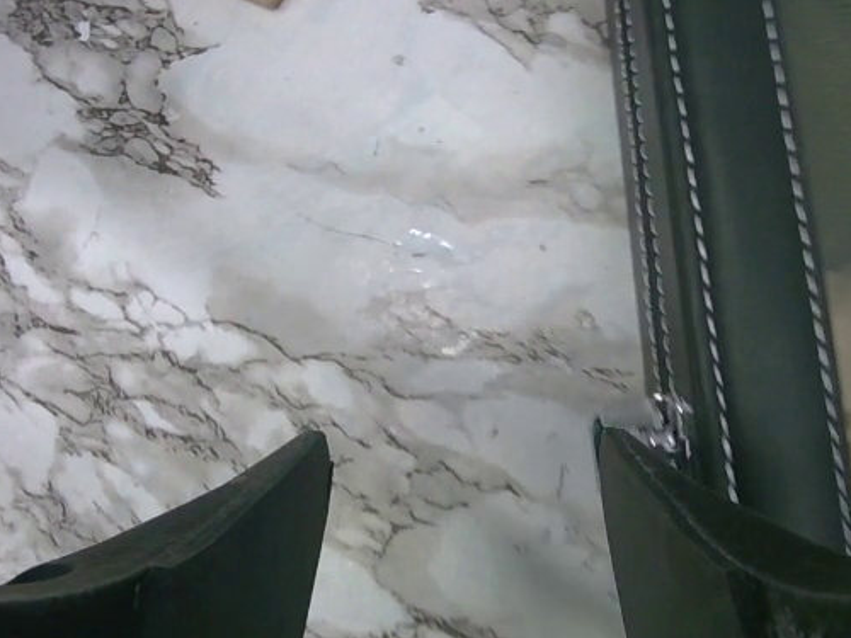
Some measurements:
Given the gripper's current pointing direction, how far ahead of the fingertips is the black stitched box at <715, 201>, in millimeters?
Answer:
29mm
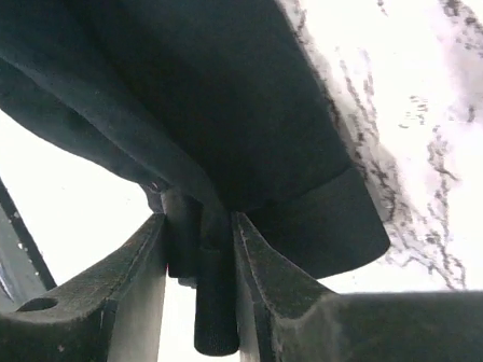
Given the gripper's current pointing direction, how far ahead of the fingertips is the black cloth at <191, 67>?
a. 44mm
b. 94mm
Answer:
a
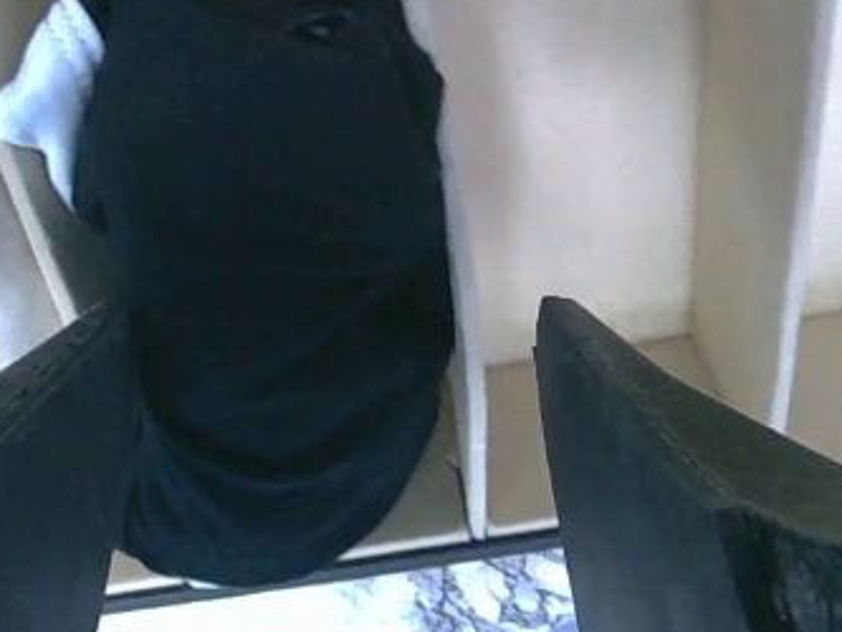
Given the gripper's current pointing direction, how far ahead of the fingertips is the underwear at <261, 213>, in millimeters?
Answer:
6mm
